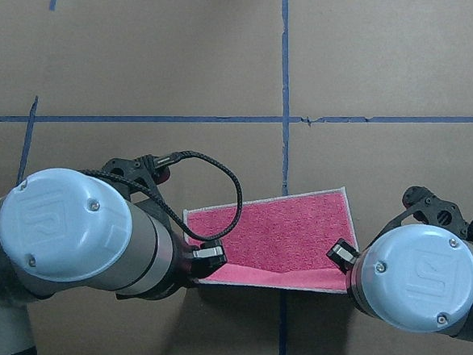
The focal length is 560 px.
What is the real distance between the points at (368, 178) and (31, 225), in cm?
56.6
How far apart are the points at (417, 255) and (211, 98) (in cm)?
59.6
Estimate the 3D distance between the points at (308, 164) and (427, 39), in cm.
30.6
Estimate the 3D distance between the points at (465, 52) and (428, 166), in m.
0.222
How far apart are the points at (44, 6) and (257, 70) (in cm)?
38.9
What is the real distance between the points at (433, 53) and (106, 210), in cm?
70.5
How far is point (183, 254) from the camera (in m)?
0.541
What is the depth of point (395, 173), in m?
0.863
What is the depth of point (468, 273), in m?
0.389
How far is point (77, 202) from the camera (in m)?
0.373
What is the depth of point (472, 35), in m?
0.955
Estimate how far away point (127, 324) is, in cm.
78.7
